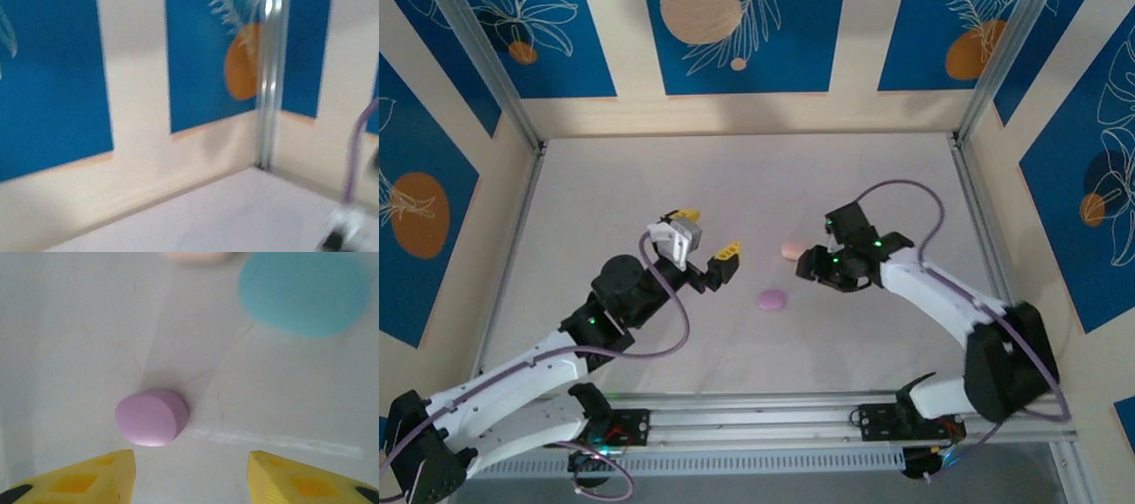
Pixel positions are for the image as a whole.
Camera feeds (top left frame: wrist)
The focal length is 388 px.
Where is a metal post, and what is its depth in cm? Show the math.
Location: (272, 53)
Edges: (261, 57), (285, 58)
Size in pixels = √((285 - 261)² + (58 - 57)²) = 24 px
Physical size ≈ 5.3 cm
Distance = focal length · physical size / size in pixels = 388 · 5.3 / 24 = 85.7 cm
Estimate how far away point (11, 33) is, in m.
0.520
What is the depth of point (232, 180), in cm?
85.5
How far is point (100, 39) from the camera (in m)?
0.603
